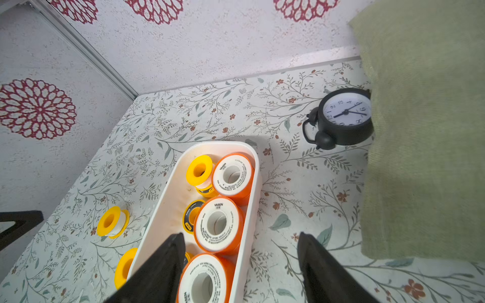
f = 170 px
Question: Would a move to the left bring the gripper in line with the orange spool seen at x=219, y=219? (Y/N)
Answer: Y

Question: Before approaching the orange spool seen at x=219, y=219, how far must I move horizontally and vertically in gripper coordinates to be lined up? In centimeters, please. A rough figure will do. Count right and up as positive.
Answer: (-3, -12)

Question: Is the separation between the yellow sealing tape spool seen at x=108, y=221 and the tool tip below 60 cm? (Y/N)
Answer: Y

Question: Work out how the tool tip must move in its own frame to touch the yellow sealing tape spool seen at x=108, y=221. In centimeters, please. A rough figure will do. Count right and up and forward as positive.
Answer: (-29, -21, 20)

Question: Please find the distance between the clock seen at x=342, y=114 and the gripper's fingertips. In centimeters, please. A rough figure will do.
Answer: 28

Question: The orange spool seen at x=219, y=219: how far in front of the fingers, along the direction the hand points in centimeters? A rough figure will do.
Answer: 12

